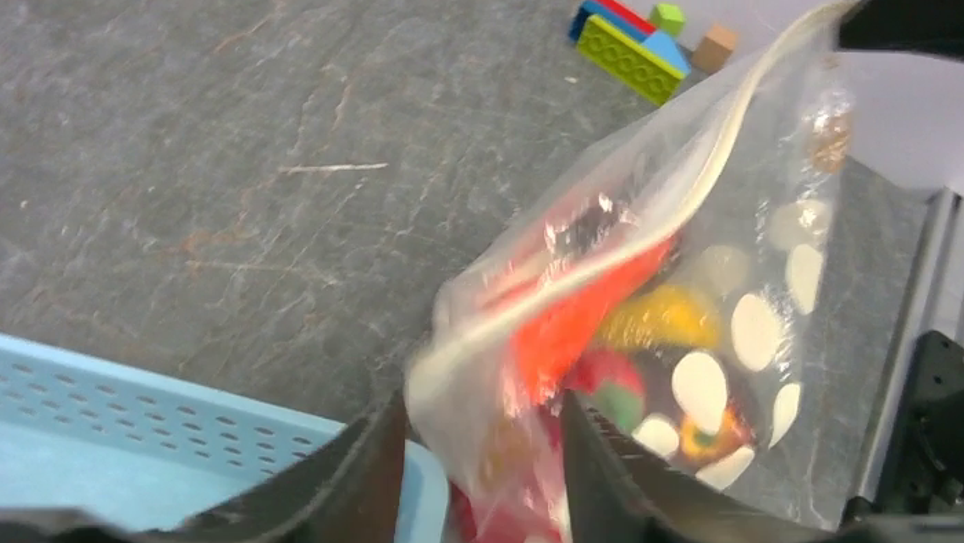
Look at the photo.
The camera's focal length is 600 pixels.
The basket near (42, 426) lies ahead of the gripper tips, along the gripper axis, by 5.7cm.
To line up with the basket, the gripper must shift left.
